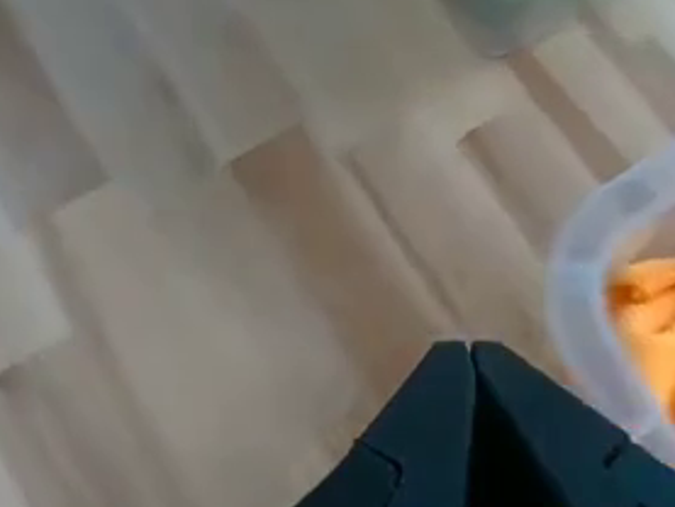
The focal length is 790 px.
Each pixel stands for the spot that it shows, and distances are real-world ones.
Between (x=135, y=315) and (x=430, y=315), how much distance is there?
0.395 ft

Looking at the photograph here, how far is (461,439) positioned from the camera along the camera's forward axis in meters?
0.075

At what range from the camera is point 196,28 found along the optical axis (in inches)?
14.54

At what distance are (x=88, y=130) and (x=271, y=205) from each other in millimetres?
88

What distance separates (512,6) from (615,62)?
0.207 feet

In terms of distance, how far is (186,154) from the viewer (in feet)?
1.149

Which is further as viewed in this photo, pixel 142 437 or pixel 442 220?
pixel 442 220

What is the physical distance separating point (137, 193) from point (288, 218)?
0.214 ft

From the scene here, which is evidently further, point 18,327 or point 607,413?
point 18,327

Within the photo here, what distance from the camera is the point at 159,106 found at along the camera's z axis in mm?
357

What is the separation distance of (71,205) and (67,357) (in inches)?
2.53

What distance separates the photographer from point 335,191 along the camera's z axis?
34.5 cm

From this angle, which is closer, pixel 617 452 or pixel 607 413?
pixel 617 452

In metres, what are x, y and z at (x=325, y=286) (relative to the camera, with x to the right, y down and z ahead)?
(-0.004, 0.014, 0.332)

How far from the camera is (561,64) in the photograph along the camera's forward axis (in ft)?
1.192

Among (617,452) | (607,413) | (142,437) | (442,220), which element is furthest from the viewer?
(442,220)

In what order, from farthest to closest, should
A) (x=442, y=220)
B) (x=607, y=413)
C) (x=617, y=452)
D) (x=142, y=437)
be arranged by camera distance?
(x=442, y=220) → (x=142, y=437) → (x=607, y=413) → (x=617, y=452)

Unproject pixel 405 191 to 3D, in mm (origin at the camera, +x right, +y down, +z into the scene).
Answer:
(31, -27, 345)

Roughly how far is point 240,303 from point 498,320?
107 millimetres

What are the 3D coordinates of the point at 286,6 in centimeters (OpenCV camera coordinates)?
(-2.3, -11.6, 37.3)

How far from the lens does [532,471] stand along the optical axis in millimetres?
71

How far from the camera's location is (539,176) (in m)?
0.347

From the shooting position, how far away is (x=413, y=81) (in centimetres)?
36.1
